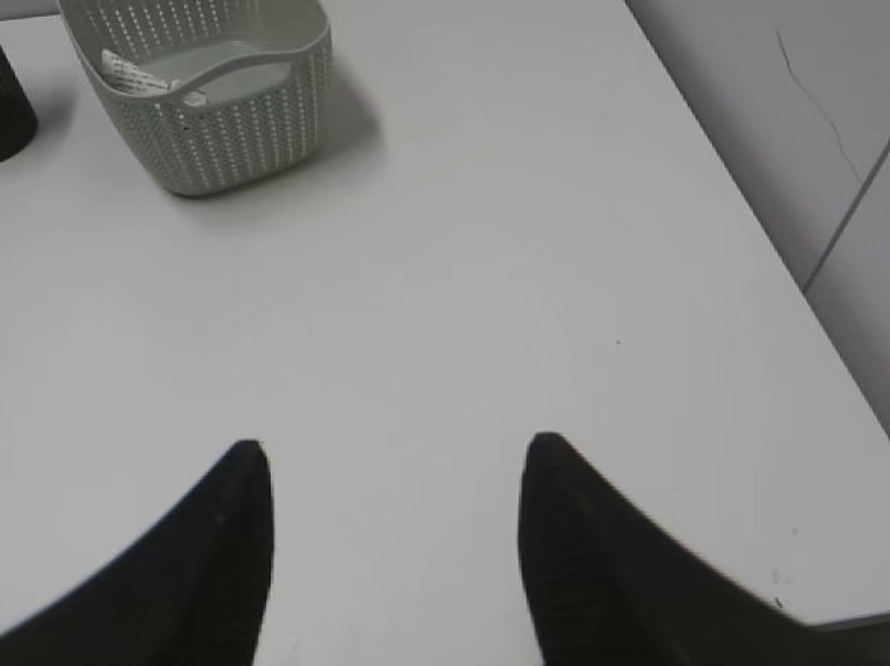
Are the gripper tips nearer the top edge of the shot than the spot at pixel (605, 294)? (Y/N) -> N.
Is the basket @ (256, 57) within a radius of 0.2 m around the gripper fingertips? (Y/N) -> N.
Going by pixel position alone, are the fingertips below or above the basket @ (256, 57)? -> Below.
